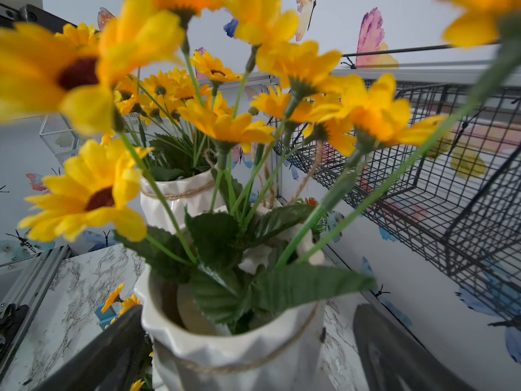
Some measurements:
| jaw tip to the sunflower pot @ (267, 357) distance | 2.1 cm |
